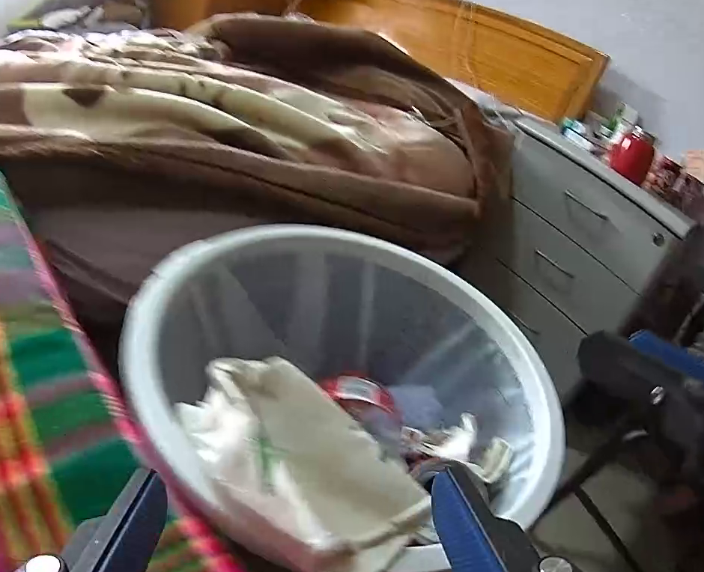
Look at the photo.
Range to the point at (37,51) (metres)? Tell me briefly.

Estimated at 1.020 m.

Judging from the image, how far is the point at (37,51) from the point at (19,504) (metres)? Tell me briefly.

1.450 m or so.

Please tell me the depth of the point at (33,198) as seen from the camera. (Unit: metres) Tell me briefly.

Close to 0.385 m.

